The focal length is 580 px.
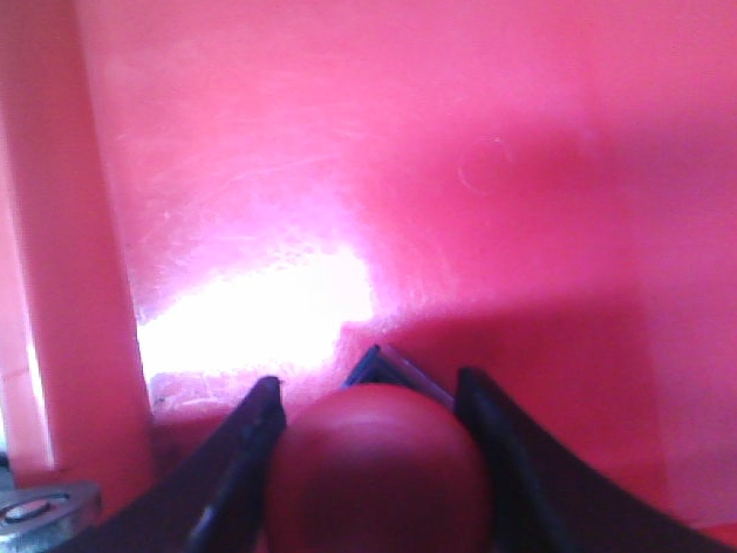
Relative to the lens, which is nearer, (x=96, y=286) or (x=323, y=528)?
(x=323, y=528)

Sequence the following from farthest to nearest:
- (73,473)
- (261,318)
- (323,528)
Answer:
1. (261,318)
2. (73,473)
3. (323,528)

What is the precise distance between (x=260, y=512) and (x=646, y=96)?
15.1 centimetres

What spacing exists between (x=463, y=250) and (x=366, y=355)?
4.1 cm

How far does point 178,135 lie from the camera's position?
0.571 ft

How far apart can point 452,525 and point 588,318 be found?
0.094 meters

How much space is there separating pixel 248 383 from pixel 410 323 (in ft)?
0.169

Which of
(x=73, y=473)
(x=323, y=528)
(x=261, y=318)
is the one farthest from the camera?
(x=261, y=318)

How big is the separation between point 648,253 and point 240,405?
0.122 meters

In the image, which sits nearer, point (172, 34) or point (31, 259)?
point (31, 259)

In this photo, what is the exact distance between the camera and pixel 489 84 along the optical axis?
166mm

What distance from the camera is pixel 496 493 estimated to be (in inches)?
2.86

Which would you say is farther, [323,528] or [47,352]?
[47,352]

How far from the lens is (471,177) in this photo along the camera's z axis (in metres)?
0.167

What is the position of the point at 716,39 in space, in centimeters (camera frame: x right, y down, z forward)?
(9.6, -6.6, 16.0)

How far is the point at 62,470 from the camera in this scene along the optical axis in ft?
0.488

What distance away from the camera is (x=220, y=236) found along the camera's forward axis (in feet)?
0.568

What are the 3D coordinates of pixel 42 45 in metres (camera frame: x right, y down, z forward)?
(-0.093, -0.066, 0.163)

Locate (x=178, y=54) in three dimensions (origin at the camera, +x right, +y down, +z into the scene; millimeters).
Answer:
(-57, -67, 173)

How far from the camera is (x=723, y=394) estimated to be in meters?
0.162

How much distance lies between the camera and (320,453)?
9.0 centimetres

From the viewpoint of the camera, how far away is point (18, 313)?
147 millimetres
